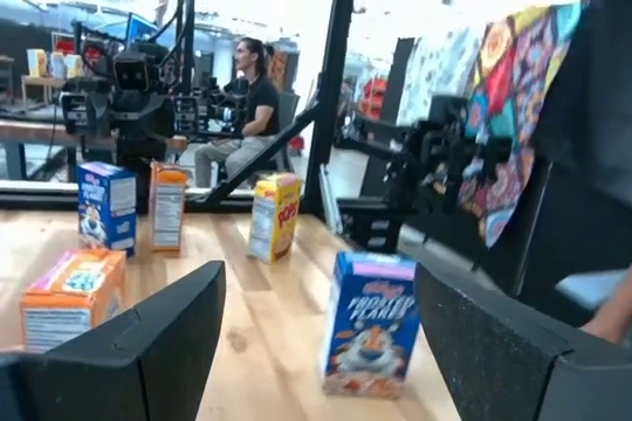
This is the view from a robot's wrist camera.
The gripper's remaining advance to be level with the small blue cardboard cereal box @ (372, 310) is 0.172 m.
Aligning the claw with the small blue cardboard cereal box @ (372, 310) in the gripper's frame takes 0.058 m right and 0.128 m down.
